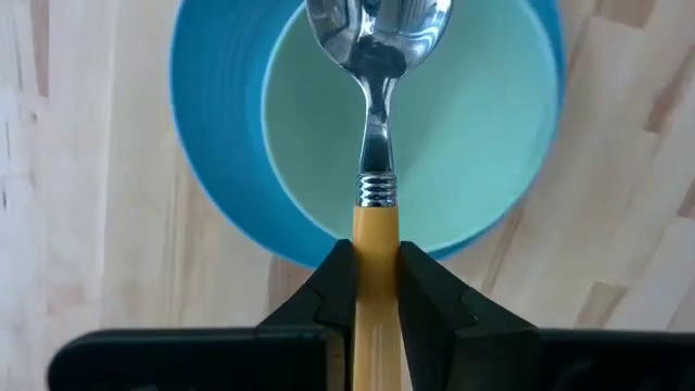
Measured from the camera, the spoon located at (378, 65) is 4.0 inches away.
The distance from the camera to the surface at (646, 79) is 10.0 inches.
The surface at (231, 236) lies at roughly 11.1 inches from the camera.
The estimated depth of the surface at (138, 252) from the camera is 11.2 inches.
Depth-wise, the surface at (154, 202) exceeds the surface at (368, 66) by 6.8 inches.
In this image, the depth of the surface at (668, 302) is roughly 11.9 inches.
